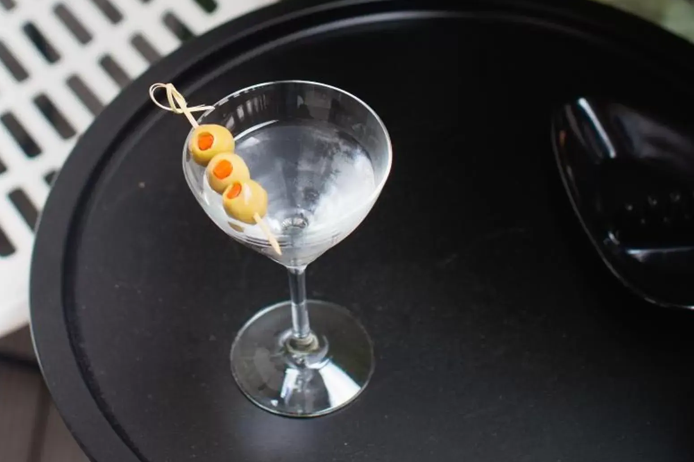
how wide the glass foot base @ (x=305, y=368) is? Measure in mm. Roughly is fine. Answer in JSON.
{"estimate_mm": 66}

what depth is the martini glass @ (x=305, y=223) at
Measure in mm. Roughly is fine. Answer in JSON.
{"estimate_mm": 895}

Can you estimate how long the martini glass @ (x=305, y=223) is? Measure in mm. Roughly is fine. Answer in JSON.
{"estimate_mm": 155}

